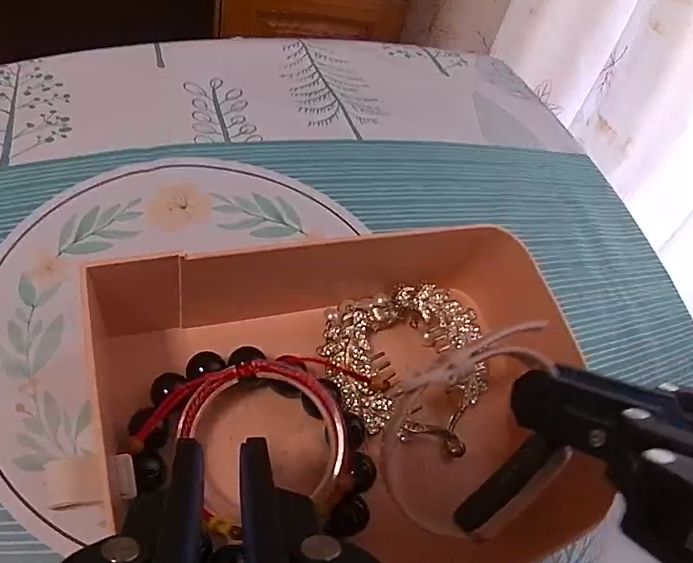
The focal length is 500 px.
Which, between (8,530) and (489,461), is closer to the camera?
(8,530)

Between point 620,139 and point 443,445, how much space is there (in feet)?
1.445

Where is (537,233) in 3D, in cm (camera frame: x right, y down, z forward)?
(12.0, -3.1, 29.2)

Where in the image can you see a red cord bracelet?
(247,368)

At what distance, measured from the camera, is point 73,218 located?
0.691 feet

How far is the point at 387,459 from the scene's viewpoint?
182 mm

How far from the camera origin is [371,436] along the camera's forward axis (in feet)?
0.607

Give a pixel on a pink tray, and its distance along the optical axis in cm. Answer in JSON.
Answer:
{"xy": [519, 262], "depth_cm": 20.9}

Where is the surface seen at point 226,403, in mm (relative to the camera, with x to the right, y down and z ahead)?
(-44, 46, 178)

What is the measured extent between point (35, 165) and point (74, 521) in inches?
7.42

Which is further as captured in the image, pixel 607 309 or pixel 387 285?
pixel 607 309

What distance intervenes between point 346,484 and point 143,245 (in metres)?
0.137

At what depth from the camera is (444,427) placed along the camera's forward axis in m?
0.196

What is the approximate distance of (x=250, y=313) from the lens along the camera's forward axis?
197 mm

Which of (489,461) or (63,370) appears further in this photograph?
(489,461)

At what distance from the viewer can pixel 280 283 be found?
7.44 inches

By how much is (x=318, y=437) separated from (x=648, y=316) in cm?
23.8

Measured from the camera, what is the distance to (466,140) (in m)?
0.330

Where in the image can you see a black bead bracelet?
(205, 366)

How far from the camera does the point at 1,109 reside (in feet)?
0.805
